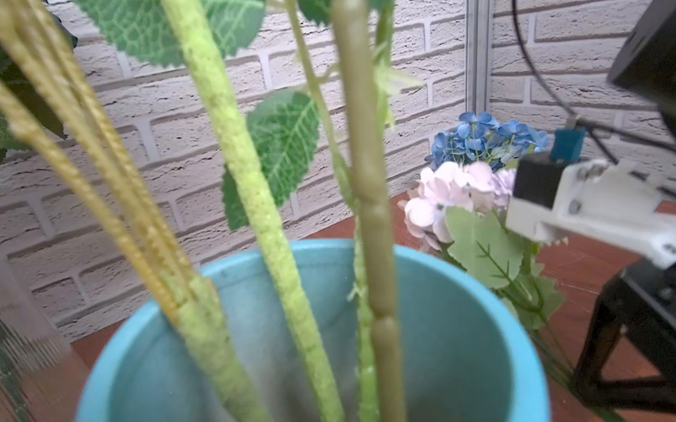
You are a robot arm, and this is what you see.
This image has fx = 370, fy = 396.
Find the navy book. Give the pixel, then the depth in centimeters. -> No navy book visible.
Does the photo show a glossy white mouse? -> No.
